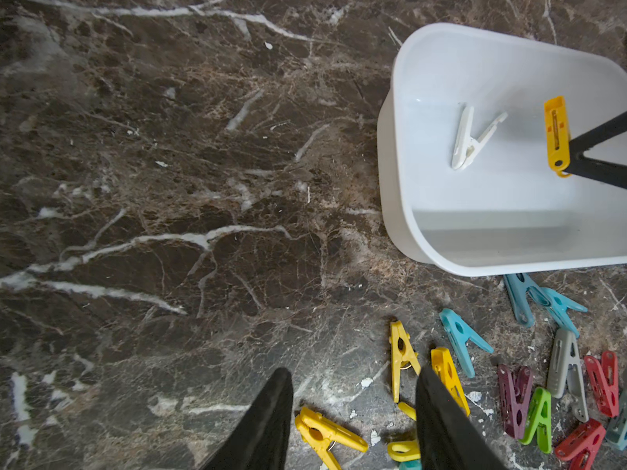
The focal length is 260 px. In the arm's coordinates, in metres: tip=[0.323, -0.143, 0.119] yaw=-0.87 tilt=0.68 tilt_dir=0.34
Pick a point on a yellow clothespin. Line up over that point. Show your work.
Yellow clothespin: pixel (321, 431)
Going straight down, the gripper lands at: (312, 329)
Error right in the image ~ 0.006 m
Error up in the image ~ -0.063 m
Image right, in the arm's axes = (cos(yaw), sin(yaw)) = (cos(-0.87), sin(-0.87)) = (0.645, -0.764)
Image up, in the arm's axes = (-sin(yaw), cos(yaw)) = (0.764, 0.645)
Move = error right * image right + error up * image up = 0.006 * (0.645, -0.764) + (-0.063) * (0.764, 0.645) = (-0.044, -0.045) m
Goal = tip + move = (0.323, -0.143) + (-0.044, -0.045) = (0.279, -0.188) m
Length of the move = sqrt((-0.044)**2 + (-0.045)**2) = 0.063 m
Lined up to begin with (within 0.02 m)? 0.063 >= 0.02, so no
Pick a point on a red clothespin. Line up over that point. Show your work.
Red clothespin: pixel (603, 373)
Going straight down, the gripper lands at: (312, 329)
Error right in the image ~ 0.283 m
Error up in the image ~ -0.049 m
Image right, in the arm's axes = (cos(yaw), sin(yaw)) = (cos(-0.87), sin(-0.87)) = (0.645, -0.764)
Image up, in the arm's axes = (-sin(yaw), cos(yaw)) = (0.764, 0.645)
Move = error right * image right + error up * image up = 0.283 * (0.645, -0.764) + (-0.049) * (0.764, 0.645) = (0.145, -0.248) m
Goal = tip + move = (0.323, -0.143) + (0.145, -0.248) = (0.468, -0.391) m
Length of the move = sqrt(0.145**2 + (-0.248)**2) = 0.287 m
Lined up to begin with (within 0.02 m)? 0.287 >= 0.02, so no
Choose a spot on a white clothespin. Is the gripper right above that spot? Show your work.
White clothespin: pixel (470, 145)
Going straight down, the gripper lands at: (312, 329)
Error right in the image ~ 0.135 m
Error up in the image ~ 0.146 m
Image right, in the arm's axes = (cos(yaw), sin(yaw)) = (cos(-0.87), sin(-0.87)) = (0.645, -0.764)
Image up, in the arm's axes = (-sin(yaw), cos(yaw)) = (0.764, 0.645)
Move = error right * image right + error up * image up = 0.135 * (0.645, -0.764) + 0.146 * (0.764, 0.645) = (0.199, -0.009) m
Goal = tip + move = (0.323, -0.143) + (0.199, -0.009) = (0.522, -0.152) m
Length of the move = sqrt(0.199**2 + (-0.009)**2) = 0.199 m
Lined up (within 0.02 m)? 0.199 >= 0.02, so no
